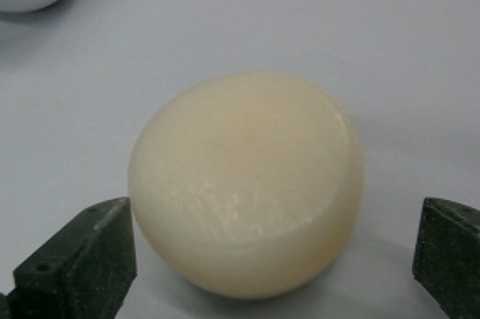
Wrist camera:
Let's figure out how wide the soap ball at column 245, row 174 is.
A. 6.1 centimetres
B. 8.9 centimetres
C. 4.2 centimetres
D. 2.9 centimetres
A
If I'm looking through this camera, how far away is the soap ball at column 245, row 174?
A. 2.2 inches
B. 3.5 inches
B
